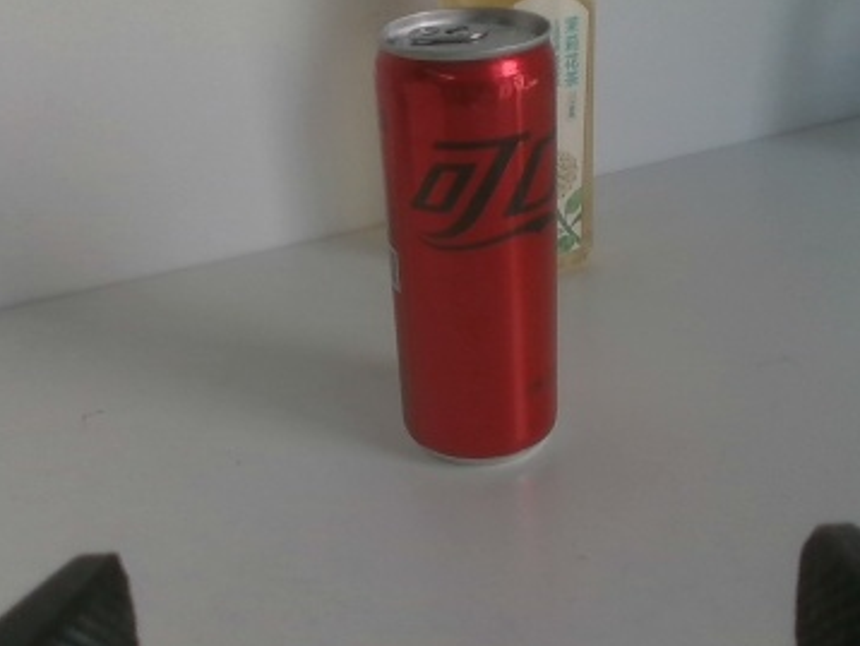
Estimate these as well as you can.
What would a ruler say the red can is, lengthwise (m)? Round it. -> around 0.15 meters
